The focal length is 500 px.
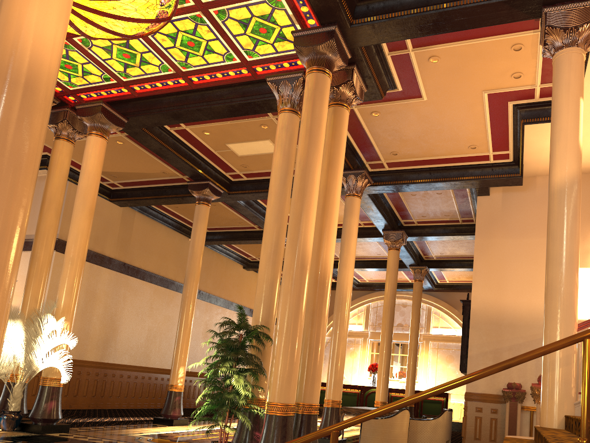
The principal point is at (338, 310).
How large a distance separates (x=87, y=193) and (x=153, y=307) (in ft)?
25.4

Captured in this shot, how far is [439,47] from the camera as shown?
730 cm

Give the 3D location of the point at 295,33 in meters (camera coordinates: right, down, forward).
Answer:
(-0.58, -3.76, 6.81)

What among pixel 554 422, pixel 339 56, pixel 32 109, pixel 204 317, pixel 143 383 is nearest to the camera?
pixel 32 109

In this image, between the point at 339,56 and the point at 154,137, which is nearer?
the point at 339,56

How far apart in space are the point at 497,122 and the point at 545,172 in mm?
2679

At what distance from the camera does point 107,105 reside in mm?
9129

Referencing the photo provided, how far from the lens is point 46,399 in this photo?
8448 mm

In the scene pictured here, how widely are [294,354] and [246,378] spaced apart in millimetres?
1021

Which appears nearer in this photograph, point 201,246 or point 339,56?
point 339,56

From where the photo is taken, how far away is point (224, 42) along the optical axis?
25.0 feet

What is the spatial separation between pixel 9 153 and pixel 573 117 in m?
5.67

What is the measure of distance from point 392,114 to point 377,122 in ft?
1.31

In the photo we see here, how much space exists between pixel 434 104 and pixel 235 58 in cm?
345

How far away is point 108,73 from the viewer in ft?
28.2

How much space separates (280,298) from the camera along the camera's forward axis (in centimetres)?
638

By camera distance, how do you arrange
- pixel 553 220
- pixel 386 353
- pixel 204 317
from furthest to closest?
1. pixel 204 317
2. pixel 386 353
3. pixel 553 220

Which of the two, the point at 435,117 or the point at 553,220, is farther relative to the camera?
the point at 435,117

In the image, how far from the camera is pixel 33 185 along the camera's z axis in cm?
282

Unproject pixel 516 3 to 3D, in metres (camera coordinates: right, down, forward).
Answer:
(2.14, -3.70, 6.03)

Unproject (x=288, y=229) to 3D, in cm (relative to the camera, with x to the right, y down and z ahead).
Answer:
(-61, -105, 650)

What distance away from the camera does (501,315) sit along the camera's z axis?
11.1 metres

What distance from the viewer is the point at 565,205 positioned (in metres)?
5.68
